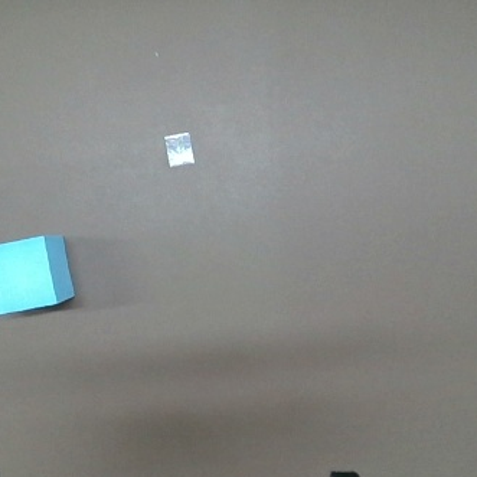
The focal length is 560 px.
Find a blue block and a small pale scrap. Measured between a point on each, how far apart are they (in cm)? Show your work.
Blue block: at (26, 271), depth ≈ 49.9 cm
Small pale scrap: at (179, 150), depth ≈ 54.4 cm
Offset across the image ≈ 17.9 cm
Depth offset = 54.4 - 49.9 = 4.5 cm
Total distance = √(offset across the image² + depth offset²) = √(17.9² + 4.5²) = 18.5 cm
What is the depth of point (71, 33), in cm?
53.8
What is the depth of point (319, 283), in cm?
54.9
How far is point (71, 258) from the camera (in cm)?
55.5
